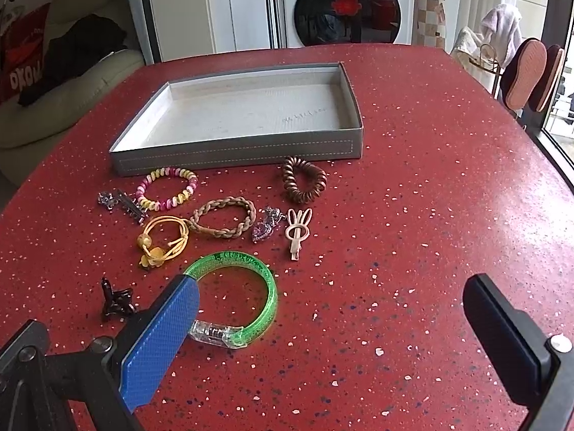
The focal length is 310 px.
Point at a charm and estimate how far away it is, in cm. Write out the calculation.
Location: (274, 217)
Edges: (252, 237), (278, 209)
Size in the image = √((278 - 252)² + (237 - 209)²) = 38 px
Physical size ≈ 3.2 cm
Depth = focal length × physical size / size in the image = 310 × 3.2 / 38 = 26.1 cm
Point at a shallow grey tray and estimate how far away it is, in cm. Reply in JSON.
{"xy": [257, 115], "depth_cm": 40.1}
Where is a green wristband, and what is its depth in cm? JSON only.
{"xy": [204, 331], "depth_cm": 17.3}
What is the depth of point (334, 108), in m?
0.408
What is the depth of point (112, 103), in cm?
51.0
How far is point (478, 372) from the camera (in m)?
0.159
